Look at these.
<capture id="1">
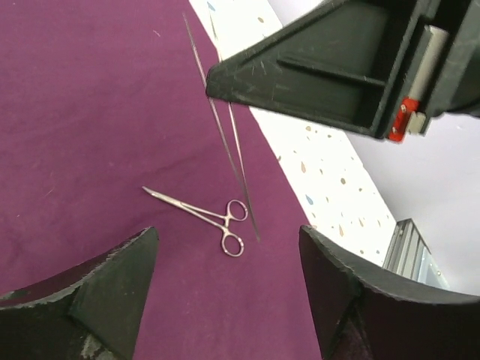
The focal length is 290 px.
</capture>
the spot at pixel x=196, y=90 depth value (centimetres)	35.4
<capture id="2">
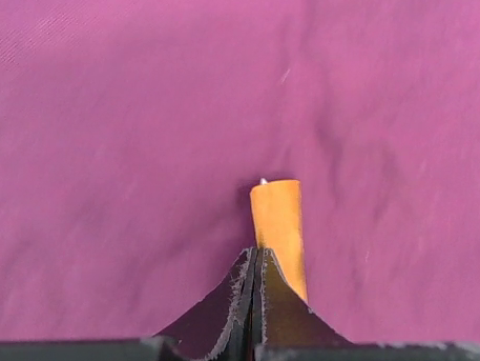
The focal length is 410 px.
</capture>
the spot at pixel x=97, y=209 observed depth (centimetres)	15.1
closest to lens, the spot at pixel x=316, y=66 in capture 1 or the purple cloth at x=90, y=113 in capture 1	spot at pixel x=316, y=66 in capture 1
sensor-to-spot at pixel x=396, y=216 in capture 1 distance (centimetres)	67.7
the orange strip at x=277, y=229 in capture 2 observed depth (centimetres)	14.6
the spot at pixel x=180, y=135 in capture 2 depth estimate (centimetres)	14.7
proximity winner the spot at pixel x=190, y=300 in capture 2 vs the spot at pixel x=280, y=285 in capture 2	spot at pixel x=280, y=285 in capture 2
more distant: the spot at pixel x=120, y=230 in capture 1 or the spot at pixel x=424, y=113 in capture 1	spot at pixel x=120, y=230 in capture 1
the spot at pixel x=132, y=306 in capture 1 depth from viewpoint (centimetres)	11.4
